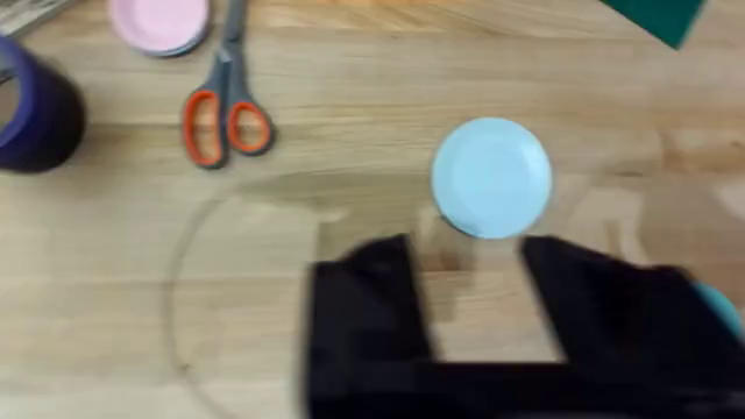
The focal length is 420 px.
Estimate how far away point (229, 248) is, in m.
0.380
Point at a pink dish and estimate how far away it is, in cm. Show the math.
Location: (161, 22)
Endpoints: (114, 28), (207, 28)
Size in pixels = 207 - 114 = 93 px
Physical size ≈ 7.7 cm
Distance from the camera = focal length · physical size / size in pixels = 420 · 7.7 / 93 = 34.8 cm
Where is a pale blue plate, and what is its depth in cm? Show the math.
Location: (491, 178)
Endpoints: (491, 116), (491, 239)
Size in pixels = 239 - 116 = 123 px
Physical size ≈ 11.5 cm
Distance from the camera = focal length · physical size / size in pixels = 420 · 11.5 / 123 = 39.3 cm
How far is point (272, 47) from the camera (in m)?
0.390
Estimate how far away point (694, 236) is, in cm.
42.5
